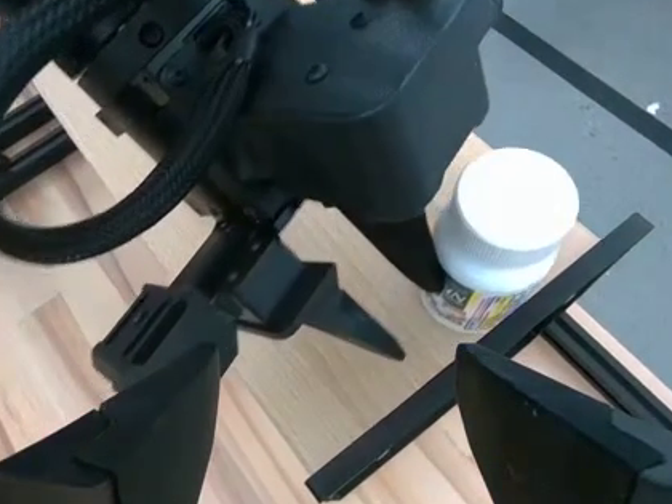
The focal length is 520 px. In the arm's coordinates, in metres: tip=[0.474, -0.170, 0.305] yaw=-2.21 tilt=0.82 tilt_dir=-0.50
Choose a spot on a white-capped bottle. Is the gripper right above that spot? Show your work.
White-capped bottle: pixel (508, 237)
Spot straight below the gripper: (360, 445)
Offset right in the image ≈ 0.058 m
Offset up in the image ≈ 0.064 m
Image right, in the arm's axes = (cos(yaw), sin(yaw)) = (cos(-2.21), sin(-2.21)) = (-0.597, -0.803)
Image up, in the arm's axes = (-sin(yaw), cos(yaw)) = (0.803, -0.597)
Move = offset right · image right + offset up · image up = 0.058 · (-0.597, -0.803) + 0.064 · (0.803, -0.597) = (0.017, -0.085) m
Goal = tip + move = (0.474, -0.170) + (0.017, -0.085) = (0.491, -0.255) m
Length of the move = √(0.017² + (-0.085)²) = 0.087 m
Lined up (within 0.02 m)? 0.087 ≥ 0.02, so no
